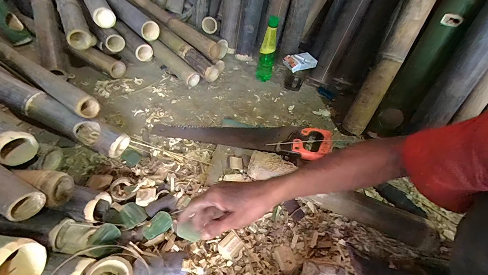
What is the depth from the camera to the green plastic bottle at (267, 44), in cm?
76.6
